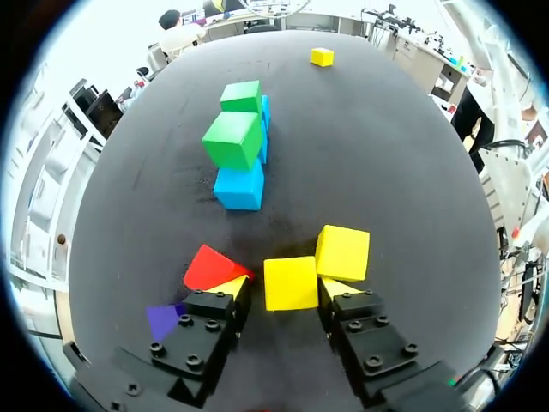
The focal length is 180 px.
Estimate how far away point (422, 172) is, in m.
0.156
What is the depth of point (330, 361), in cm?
9.6
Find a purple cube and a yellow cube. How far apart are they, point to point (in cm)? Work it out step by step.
Purple cube: pixel (164, 321), depth ≈ 8.5 cm
Yellow cube: pixel (290, 283), depth ≈ 9.6 cm
Offset across the image ≈ 9.1 cm
Depth offset = 9.6 − 8.5 = 1.1 cm
Straight-line distance = √(offset across the image² + depth offset²) = √(9.1² + 1.1²) = 9.2 cm
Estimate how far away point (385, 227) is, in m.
0.135
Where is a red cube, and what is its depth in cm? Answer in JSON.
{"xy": [209, 269], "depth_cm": 9.3}
